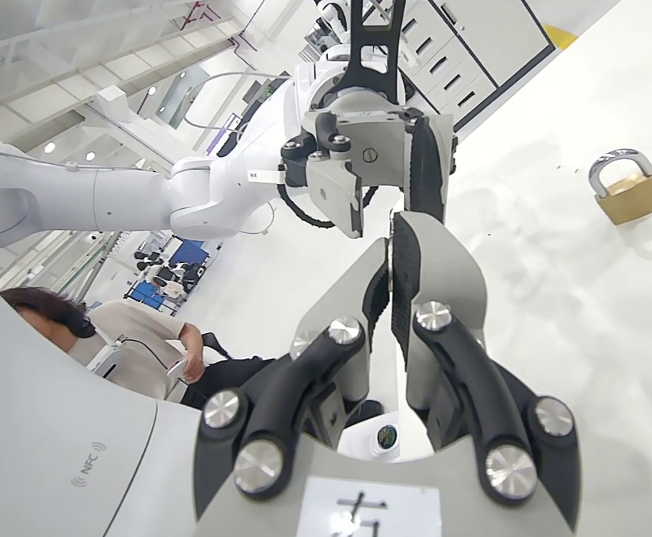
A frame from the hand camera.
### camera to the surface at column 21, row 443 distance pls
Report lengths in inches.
12.4in

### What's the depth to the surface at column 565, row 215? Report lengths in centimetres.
26.8cm

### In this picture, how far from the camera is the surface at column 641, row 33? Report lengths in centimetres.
28.4cm

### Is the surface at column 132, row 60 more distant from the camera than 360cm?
yes

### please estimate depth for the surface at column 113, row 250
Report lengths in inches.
205.2in

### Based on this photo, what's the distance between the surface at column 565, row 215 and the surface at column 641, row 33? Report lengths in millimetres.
237mm

